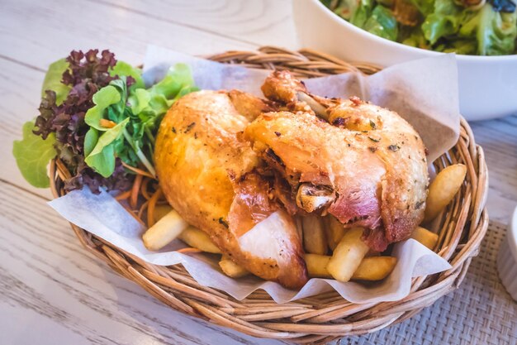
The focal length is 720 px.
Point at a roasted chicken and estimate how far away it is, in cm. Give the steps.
Location: (288, 170)
Edges: (157, 163), (427, 180)
Span in the image = √((427 − 157)² + (180 − 163)²) = 271 px
Actual span ≈ 15.3 cm
Distance from the camera = focal length × actual span / span in the image = 720 × 15.3 / 271 = 40.6 cm
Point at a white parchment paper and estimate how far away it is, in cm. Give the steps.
Location: (382, 89)
Edges: (72, 222), (458, 119)
Span in the image = √((458 − 72)² + (222 − 119)²) = 400 px
Actual span ≈ 25.7 cm
Distance from the camera = focal length × actual span / span in the image = 720 × 25.7 / 400 = 46.3 cm
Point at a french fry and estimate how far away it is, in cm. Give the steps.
Location: (360, 274)
Edges: (307, 265), (393, 268)
Span in the image = √((393 − 307)² + (268 − 265)²) = 86 px
Actual span ≈ 4.9 cm
Distance from the camera = focal length × actual span / span in the image = 720 × 4.9 / 86 = 41.0 cm
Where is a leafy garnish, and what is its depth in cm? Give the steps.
Location: (34, 155)
Edges: (29, 121), (38, 187)
Span in the image = √((38 − 29)² + (187 − 121)²) = 67 px
Actual span ≈ 4.3 cm
Distance from the camera = focal length × actual span / span in the image = 720 × 4.3 / 67 = 46.2 cm
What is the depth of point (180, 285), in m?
0.390
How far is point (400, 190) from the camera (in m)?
0.393
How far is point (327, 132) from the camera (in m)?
0.395
